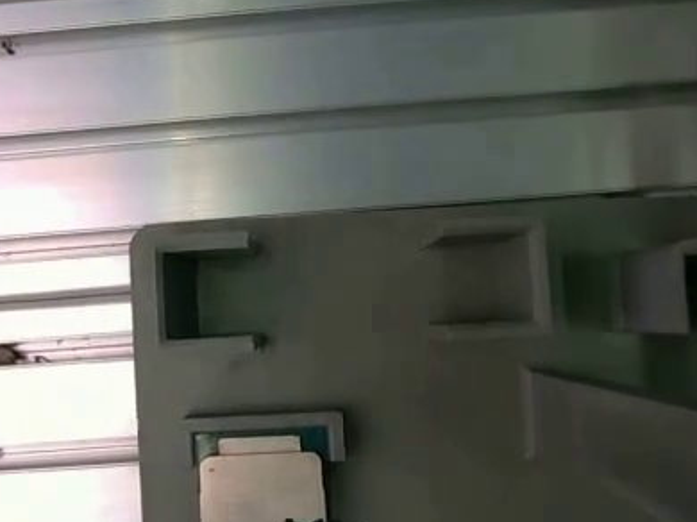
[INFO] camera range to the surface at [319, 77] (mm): 271
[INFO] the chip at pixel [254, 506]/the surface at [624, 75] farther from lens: surface at [624, 75]
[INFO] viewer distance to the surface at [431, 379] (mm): 261
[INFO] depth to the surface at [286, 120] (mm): 270
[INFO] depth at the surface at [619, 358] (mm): 267
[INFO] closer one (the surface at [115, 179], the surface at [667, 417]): surface at [667, 417]
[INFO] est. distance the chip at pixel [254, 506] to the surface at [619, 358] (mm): 143
